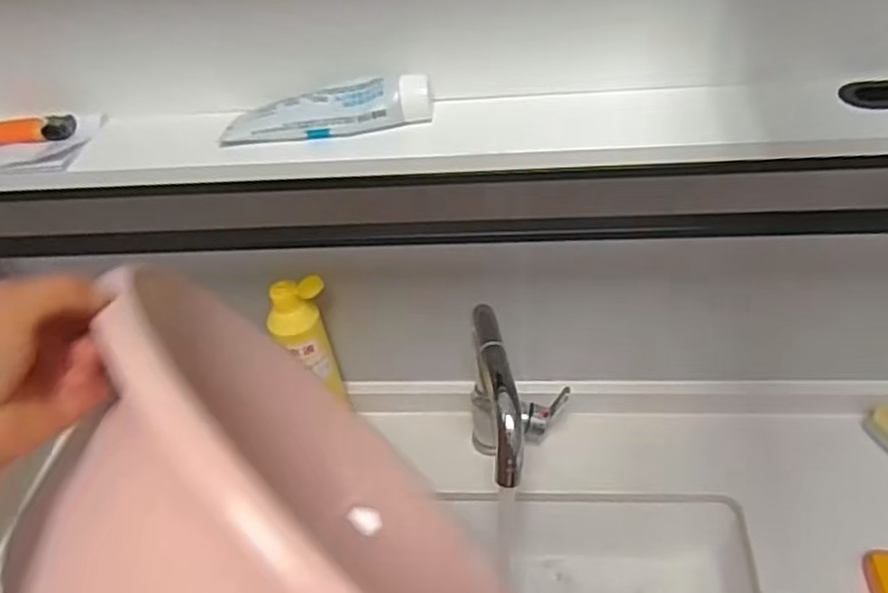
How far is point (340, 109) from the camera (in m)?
0.53
